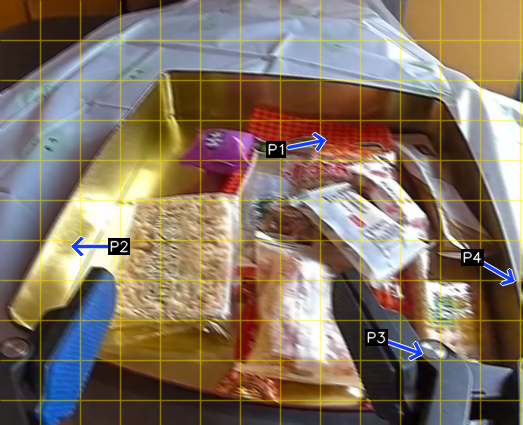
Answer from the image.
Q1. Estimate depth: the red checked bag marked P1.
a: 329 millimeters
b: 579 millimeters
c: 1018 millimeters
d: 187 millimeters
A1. a

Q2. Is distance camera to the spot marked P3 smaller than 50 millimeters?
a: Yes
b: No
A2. b

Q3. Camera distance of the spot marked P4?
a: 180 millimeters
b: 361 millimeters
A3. a

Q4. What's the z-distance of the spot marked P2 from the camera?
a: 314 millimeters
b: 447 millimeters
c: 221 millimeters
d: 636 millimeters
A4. c

